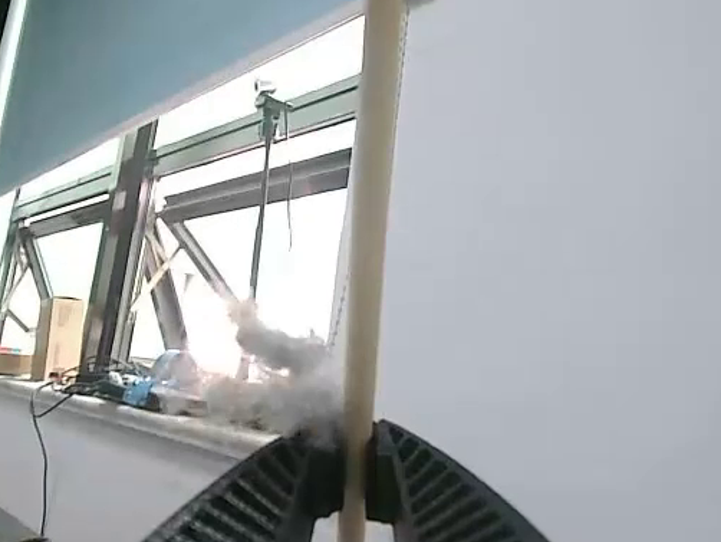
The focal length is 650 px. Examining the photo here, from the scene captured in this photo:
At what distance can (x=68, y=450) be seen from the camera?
111.4 cm

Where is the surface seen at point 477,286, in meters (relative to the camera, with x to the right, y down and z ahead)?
(0.108, 0.015, 0.593)

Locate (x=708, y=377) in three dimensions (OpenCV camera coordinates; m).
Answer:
(0.243, 0.074, 0.438)

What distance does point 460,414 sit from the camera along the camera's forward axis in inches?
22.73

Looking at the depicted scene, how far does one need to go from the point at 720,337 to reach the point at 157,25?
1045 millimetres

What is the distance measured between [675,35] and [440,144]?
0.772 feet

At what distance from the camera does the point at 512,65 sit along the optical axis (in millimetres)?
616

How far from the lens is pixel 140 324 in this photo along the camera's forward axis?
1291 millimetres

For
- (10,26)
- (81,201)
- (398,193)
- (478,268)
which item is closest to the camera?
(478,268)

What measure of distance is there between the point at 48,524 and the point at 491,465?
89.8 centimetres

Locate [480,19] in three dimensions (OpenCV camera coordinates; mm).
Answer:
(121, -252, 657)

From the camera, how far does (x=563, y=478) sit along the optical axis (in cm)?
49.6

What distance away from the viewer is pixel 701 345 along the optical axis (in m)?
0.446

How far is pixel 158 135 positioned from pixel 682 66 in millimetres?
1074

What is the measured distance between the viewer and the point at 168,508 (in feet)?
2.872

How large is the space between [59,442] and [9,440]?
0.225 metres

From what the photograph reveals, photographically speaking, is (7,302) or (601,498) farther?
(7,302)

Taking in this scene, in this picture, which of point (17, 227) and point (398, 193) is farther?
point (17, 227)

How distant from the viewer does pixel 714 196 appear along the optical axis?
461 millimetres

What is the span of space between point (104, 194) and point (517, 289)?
117.1 cm

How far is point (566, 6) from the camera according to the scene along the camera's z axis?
586 mm

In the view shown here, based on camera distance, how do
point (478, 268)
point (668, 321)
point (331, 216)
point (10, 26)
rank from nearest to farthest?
point (668, 321), point (478, 268), point (331, 216), point (10, 26)

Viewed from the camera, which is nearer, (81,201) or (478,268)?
(478,268)
